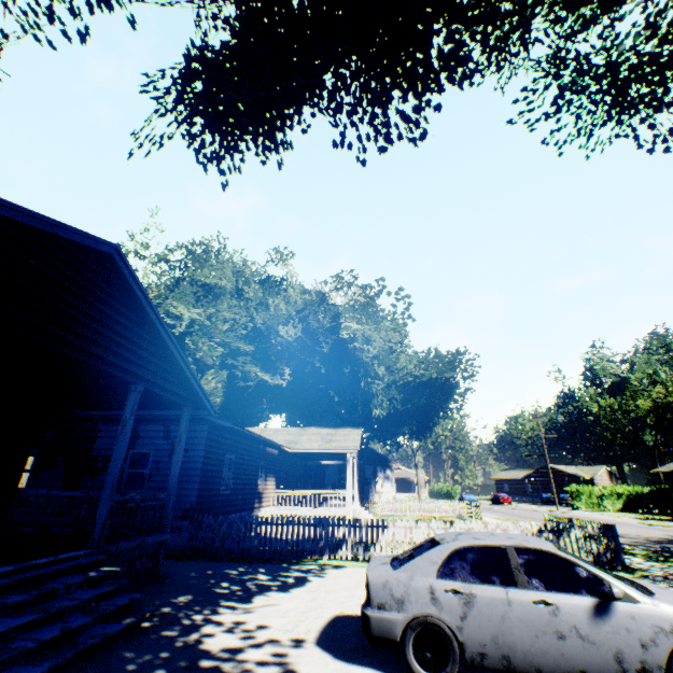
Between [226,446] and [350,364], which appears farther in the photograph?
[350,364]

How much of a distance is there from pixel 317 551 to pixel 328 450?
10321mm

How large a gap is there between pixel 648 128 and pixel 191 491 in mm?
19669

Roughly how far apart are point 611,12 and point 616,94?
321 centimetres

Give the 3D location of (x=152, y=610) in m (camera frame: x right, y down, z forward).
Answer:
(-3.38, 5.02, 6.38)

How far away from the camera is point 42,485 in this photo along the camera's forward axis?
13743 mm

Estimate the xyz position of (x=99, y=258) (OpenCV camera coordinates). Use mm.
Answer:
(-4955, -1617, 7235)

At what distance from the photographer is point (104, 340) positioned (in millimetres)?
7407

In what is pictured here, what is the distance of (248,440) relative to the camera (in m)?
18.3

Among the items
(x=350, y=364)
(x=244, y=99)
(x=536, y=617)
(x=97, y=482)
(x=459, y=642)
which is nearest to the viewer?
(x=536, y=617)

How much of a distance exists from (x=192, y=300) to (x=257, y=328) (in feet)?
25.6

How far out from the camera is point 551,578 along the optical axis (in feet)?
15.0

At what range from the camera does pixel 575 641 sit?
4192 mm

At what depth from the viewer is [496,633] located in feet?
14.4

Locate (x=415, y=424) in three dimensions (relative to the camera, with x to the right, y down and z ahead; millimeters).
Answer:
(7692, 8662, 33723)

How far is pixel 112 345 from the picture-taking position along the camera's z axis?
25.0 ft

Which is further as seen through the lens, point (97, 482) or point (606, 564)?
point (97, 482)

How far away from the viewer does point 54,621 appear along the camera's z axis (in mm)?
5240

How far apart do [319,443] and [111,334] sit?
18.1 m

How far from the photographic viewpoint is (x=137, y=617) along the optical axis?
602cm

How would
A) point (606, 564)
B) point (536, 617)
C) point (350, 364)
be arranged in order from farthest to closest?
point (350, 364) > point (606, 564) > point (536, 617)

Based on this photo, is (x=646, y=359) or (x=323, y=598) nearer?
(x=323, y=598)

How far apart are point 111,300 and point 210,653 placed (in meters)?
6.75
